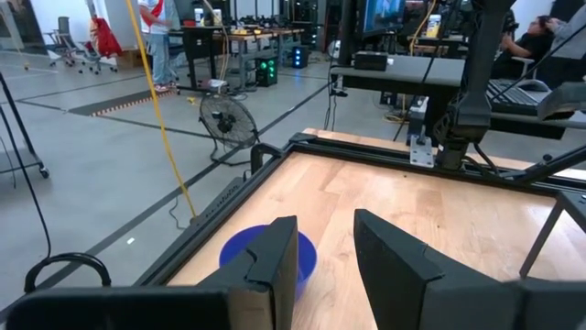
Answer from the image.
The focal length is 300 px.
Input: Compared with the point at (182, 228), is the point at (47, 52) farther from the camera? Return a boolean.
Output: True
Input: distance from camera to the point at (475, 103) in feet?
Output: 1.9 ft.
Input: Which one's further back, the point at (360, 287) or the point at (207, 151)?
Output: The point at (207, 151).
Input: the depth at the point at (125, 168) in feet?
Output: 8.4 ft.
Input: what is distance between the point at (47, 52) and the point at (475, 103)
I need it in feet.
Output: 25.4 ft.
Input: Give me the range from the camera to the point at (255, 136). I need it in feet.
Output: 8.8 ft.
